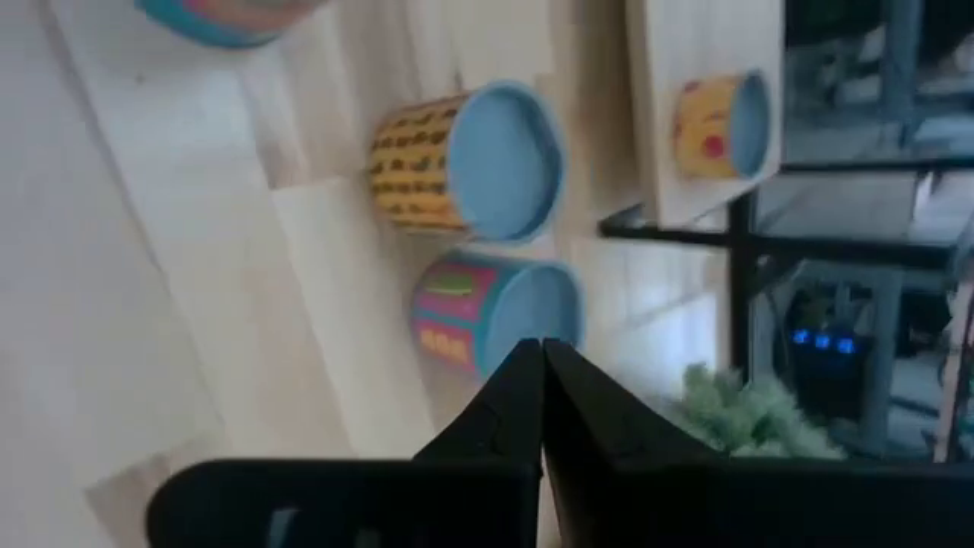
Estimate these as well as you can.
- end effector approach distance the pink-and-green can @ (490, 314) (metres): 0.10
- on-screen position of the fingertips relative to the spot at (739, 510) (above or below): above
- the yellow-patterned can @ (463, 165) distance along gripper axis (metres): 0.10
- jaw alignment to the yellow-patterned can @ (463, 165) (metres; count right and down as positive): (-0.02, -0.03)
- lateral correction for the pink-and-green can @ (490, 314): left
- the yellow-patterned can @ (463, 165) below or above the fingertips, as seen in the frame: above
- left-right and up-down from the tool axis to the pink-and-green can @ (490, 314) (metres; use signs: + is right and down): (-0.01, 0.03)
